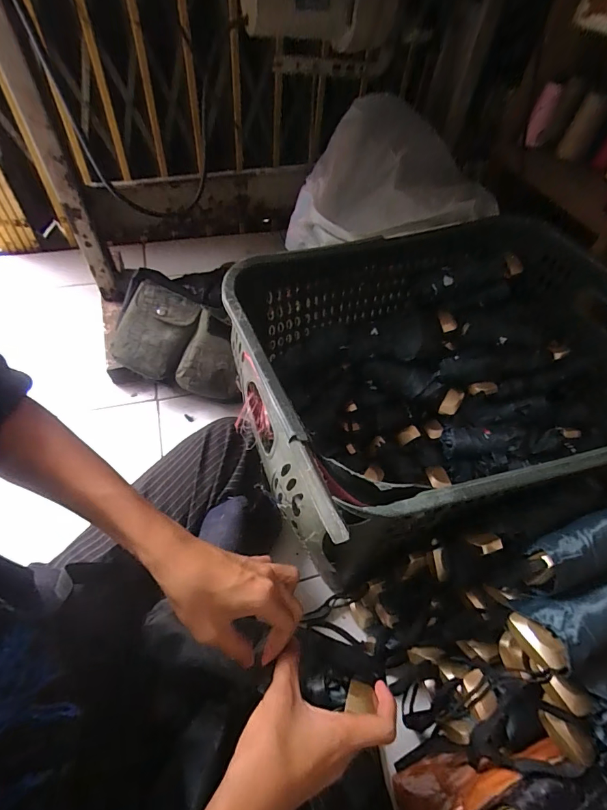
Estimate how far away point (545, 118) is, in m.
0.71
